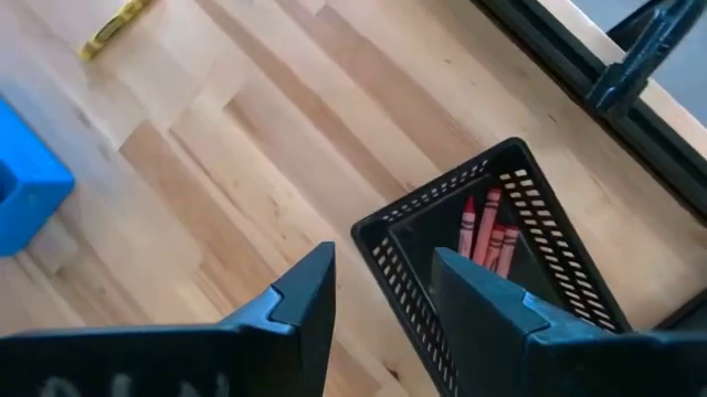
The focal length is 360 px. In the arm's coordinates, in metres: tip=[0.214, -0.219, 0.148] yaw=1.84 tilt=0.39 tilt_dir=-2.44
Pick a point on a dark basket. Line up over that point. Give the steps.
Dark basket: pixel (399, 235)
Going straight down, the gripper lands at: (409, 221)
Gap right in the picture ≈ -0.008 m
Gap up in the picture ≈ -0.010 m
Picture right, in the arm's axes = (cos(yaw), sin(yaw)) = (cos(1.84), sin(1.84)) = (-0.266, 0.964)
Picture up, in the arm's axes = (-sin(yaw), cos(yaw)) = (-0.964, -0.266)
Move = gap right · picture right + gap up · picture up = -0.008 · (-0.266, 0.964) + (-0.010) · (-0.964, -0.266) = (0.012, -0.005) m
Target = tip + move = (0.214, -0.219) + (0.012, -0.005) = (0.226, -0.224) m
Length of the move = √(0.012² + (-0.005)²) = 0.013 m
Lined up before moving (within 0.02 m)? 0.013 < 0.02, so yes
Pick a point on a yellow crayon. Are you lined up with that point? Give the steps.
Yellow crayon: pixel (90, 50)
Going straight down, the gripper lands at: (409, 221)
Gap right in the picture ≈ -0.263 m
Gap up in the picture ≈ 0.139 m
Picture right, in the arm's axes = (cos(yaw), sin(yaw)) = (cos(1.84), sin(1.84)) = (-0.266, 0.964)
Picture up, in the arm's axes = (-sin(yaw), cos(yaw)) = (-0.964, -0.266)
Move = gap right · picture right + gap up · picture up = -0.263 · (-0.266, 0.964) + 0.139 · (-0.964, -0.266) = (-0.064, -0.291) m
Target = tip + move = (0.214, -0.219) + (-0.064, -0.291) = (0.150, -0.510) m
Length of the move = √((-0.064)² + (-0.291)²) = 0.298 m
Lined up (within 0.02 m)? 0.298 ≥ 0.02, so no
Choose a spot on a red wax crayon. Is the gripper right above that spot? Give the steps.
Red wax crayon: pixel (512, 231)
Going straight down, the gripper lands at: (409, 221)
Gap right in the picture ≈ 0.071 m
Gap up in the picture ≈ -0.005 m
Picture right, in the arm's axes = (cos(yaw), sin(yaw)) = (cos(1.84), sin(1.84)) = (-0.266, 0.964)
Picture up, in the arm's axes = (-sin(yaw), cos(yaw)) = (-0.964, -0.266)
Move = gap right · picture right + gap up · picture up = 0.071 · (-0.266, 0.964) + (-0.005) · (-0.964, -0.266) = (-0.014, 0.070) m
Target = tip + move = (0.214, -0.219) + (-0.014, 0.070) = (0.200, -0.149) m
Length of the move = √((-0.014)² + 0.070²) = 0.071 m
Lined up (within 0.02 m)? 0.071 ≥ 0.02, so no
